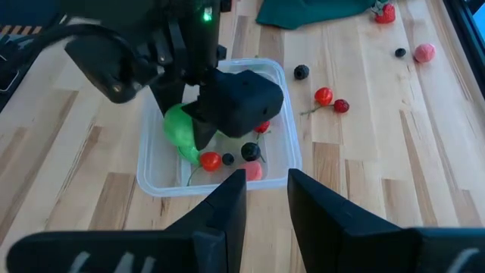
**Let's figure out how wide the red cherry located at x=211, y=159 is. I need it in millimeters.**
27mm

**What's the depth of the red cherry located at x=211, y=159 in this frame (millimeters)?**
309mm

